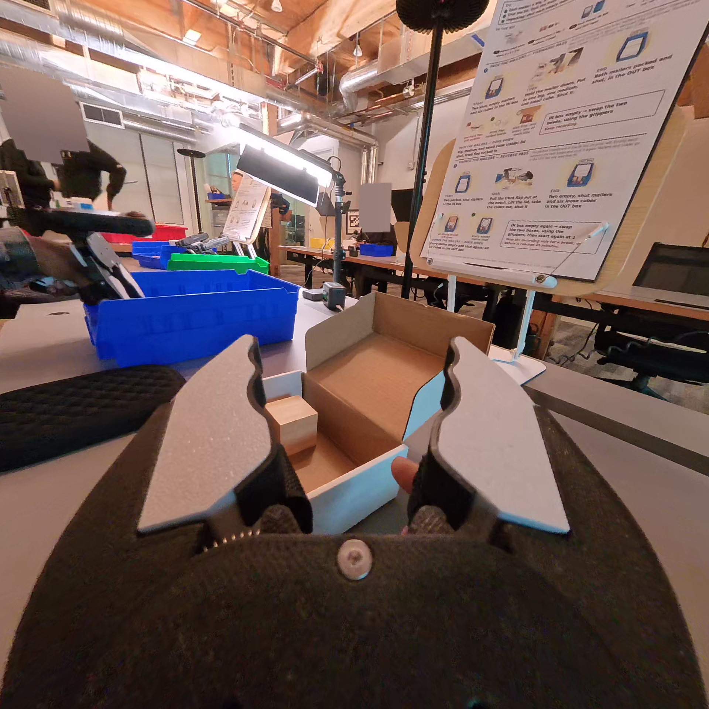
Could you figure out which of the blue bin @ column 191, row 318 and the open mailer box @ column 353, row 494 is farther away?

the blue bin

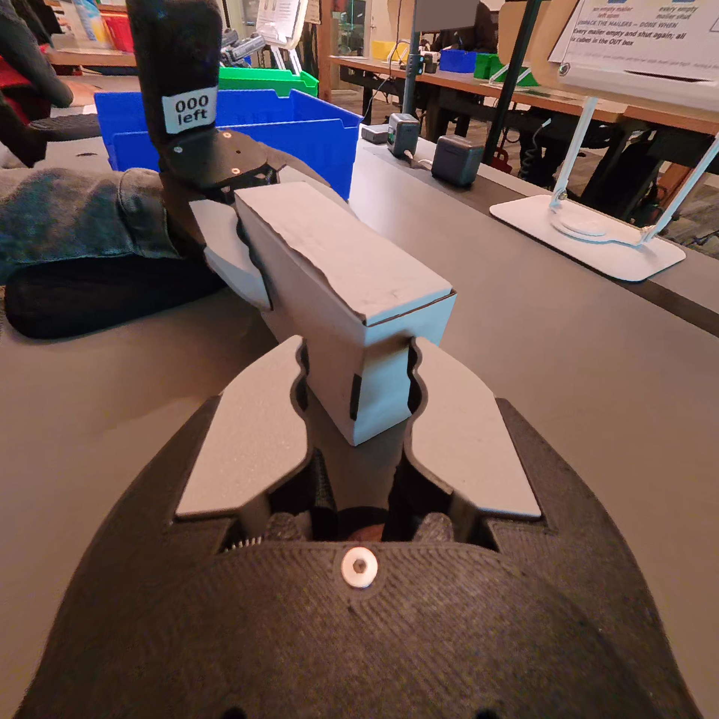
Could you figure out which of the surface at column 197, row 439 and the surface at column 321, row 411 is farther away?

the surface at column 321, row 411

